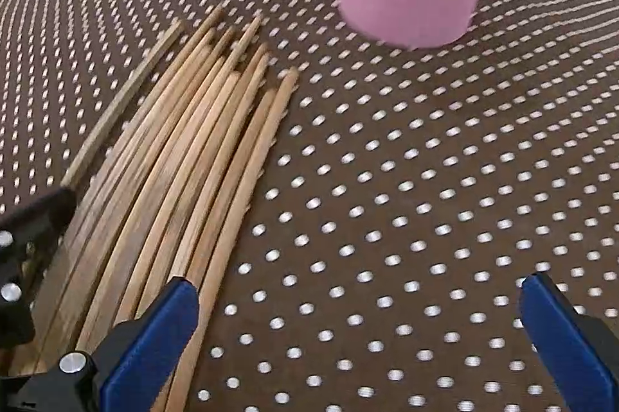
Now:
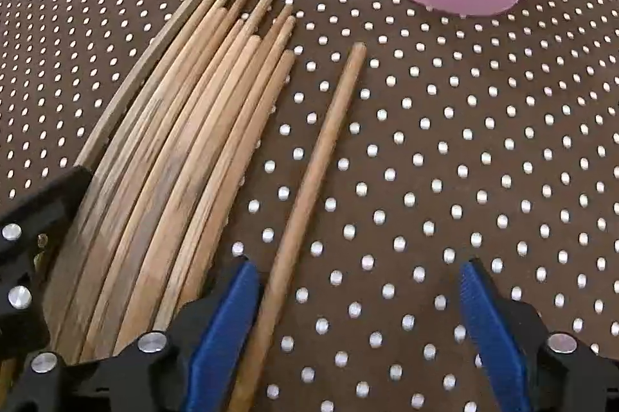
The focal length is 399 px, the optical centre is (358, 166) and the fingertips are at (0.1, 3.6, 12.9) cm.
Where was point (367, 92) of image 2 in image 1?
[320, 119]
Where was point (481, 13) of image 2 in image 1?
[429, 45]
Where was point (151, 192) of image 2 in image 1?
[138, 213]
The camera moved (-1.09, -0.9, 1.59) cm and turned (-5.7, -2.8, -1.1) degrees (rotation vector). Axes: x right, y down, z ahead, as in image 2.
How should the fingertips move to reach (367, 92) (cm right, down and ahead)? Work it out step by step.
Same point in image 1: (320, 119)
Lens distortion: small
Without the rotation = (320, 119) rotated by (5.7, 2.8, 1.1) degrees = (340, 78)
Shift in x = 340 − 367 = -27 px
Pixels from centre = 340 − 358 = -18 px
Depth = (focal length × move right − pixels from centre × move ahead) ÷ shift = (399 × (-1.09) − (-18) × 1.59) ÷ (-27) = (-434.91 − (-28.62)) ÷ (-27) = -406.29 ÷ (-27) = 15.0 cm
Right of the camera = (x − centre x) × depth ÷ focal length = (367 − 358) × 15.0 ÷ 399 = 0.3 cm
Down from the camera = (y − centre y) × depth ÷ focal length = (92 − 166) × 15.0 ÷ 399 = -2.8 cm
Offset = (right, down, depth) − fingertips = (0.3, -2.8, 15.0) − (0.1, 3.6, 12.9) = (0.2, -6.4, 2.1) cm
Between the fingers? no
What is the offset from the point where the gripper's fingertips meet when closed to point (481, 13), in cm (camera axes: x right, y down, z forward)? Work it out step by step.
Same point in image 1: (429, 45)
Lens distortion: too large to triangulate
Depth ≈ 18.3 cm
Right of the camera ≈ 6.1 cm
Down from the camera ≈ -7.7 cm
Offset = (right, down, depth) − fingertips = (6.1, -7.7, 18.3) − (0.1, 3.6, 12.9) = (6.0, -11.3, 5.4) cm
Between the fingers? no
